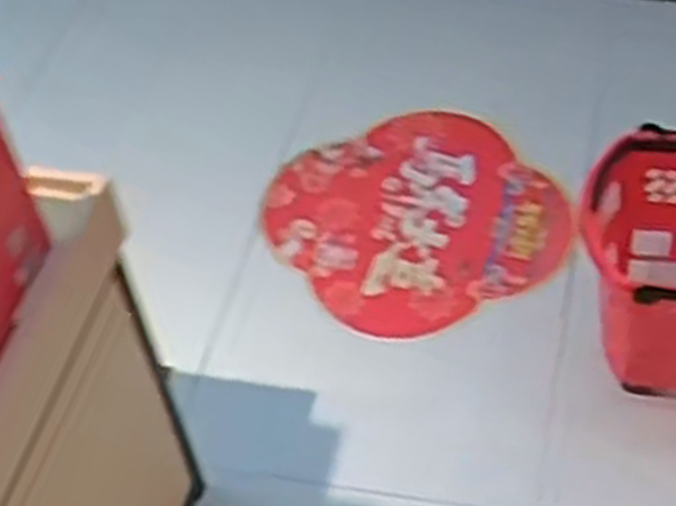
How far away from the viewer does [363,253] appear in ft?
6.61

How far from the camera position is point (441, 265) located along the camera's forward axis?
6.435 ft

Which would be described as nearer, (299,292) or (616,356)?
(616,356)

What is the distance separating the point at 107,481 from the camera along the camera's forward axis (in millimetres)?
1503

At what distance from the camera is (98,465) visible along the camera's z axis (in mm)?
1480

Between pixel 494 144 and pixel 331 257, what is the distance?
0.38 meters

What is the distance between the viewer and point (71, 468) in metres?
1.45

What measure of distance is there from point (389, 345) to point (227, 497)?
1.152 ft

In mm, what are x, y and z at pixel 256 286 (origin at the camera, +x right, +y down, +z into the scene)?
(-135, 57, 1969)

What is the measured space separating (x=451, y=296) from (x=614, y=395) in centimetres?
31.9

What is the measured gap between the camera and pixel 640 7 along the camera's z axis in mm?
2305

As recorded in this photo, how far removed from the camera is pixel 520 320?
1.82 metres

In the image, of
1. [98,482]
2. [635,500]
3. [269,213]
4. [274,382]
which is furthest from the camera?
[269,213]

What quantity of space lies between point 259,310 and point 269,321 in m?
0.03

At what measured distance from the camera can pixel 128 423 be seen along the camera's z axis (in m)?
1.51

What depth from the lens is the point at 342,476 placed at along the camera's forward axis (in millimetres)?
1738

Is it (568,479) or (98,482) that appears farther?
(568,479)

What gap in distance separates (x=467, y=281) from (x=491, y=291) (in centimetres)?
4.2

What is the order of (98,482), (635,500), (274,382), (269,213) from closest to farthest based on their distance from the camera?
1. (98,482)
2. (635,500)
3. (274,382)
4. (269,213)

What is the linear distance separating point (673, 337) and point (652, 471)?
0.20m

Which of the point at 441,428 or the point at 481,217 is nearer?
the point at 441,428

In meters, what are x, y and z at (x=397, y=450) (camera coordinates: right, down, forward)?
(0.090, 0.300, 1.753)

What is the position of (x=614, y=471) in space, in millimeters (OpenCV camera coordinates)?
(408, 323, 1687)
